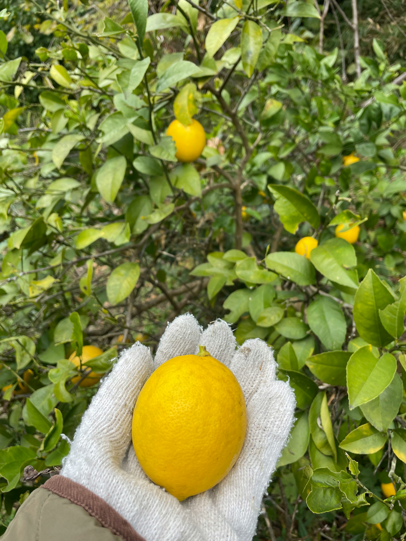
[INFO] the surface at 156,185 camera range (millimetres): 709
[INFO] the green leaf seen at 371,308 distance from viewpoint (millimetres): 461
[INFO] the yellowing leaf seen at 250,46 distance from viewpoint (millimetres): 564
[INFO] distance the yellowing leaf seen at 250,46 to the green leaf seen at 371,308 (millimetres): 388
